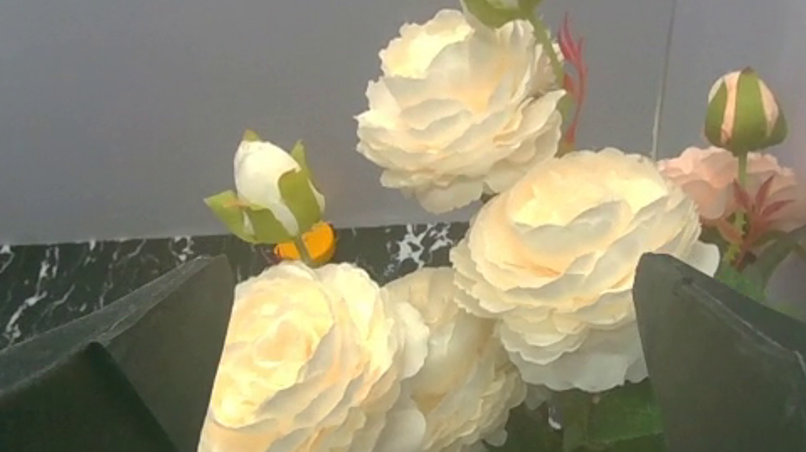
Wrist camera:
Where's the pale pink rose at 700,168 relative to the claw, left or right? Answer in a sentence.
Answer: Relative to my fingers, the pale pink rose at 700,168 is on my right.
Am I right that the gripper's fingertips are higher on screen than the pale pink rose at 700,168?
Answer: No.
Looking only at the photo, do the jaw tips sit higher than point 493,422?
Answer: Yes.
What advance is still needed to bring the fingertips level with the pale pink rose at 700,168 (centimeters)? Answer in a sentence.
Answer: The approach-axis offset between the TCP and the pale pink rose at 700,168 is 9.8 cm.
